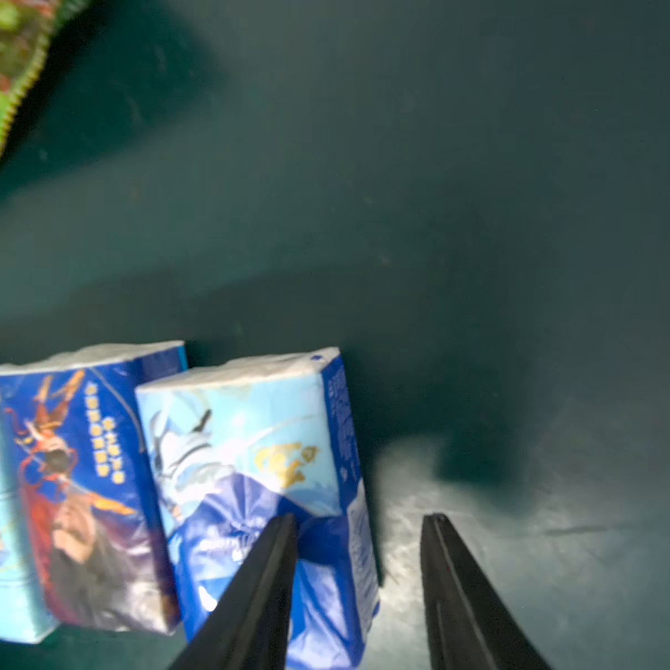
Prompt: gripper axis vs the blue-white tissue pack at [253, 454]: inside 20 mm?
A: No
B: Yes
Response: A

Prompt: Tell me how far into the scene the blue-white tissue pack at [253, 454] sits, measured from the camera.
A: 58 mm
B: 91 mm
C: 37 mm
Response: B

